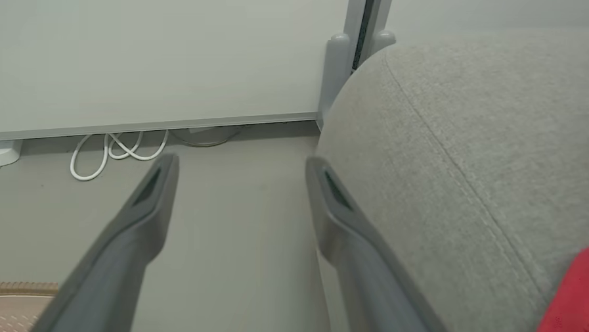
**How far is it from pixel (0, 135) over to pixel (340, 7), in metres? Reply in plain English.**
From pixel (0, 135) to pixel (340, 7) it is 0.685 m.

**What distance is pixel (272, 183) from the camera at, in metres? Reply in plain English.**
Pixel (272, 183) sits 0.624 m from the camera.

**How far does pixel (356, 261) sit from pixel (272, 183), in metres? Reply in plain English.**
The distance from pixel (272, 183) to pixel (356, 261) is 0.552 m.

